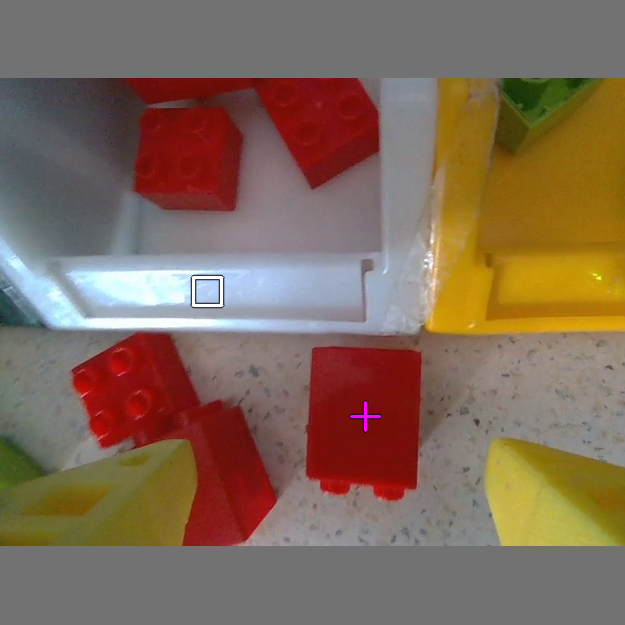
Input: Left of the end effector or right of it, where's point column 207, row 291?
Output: left
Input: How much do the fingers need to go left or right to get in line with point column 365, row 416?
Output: right 0.008 m
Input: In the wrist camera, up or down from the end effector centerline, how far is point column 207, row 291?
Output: up 0.025 m
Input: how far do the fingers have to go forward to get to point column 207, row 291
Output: about 0.039 m
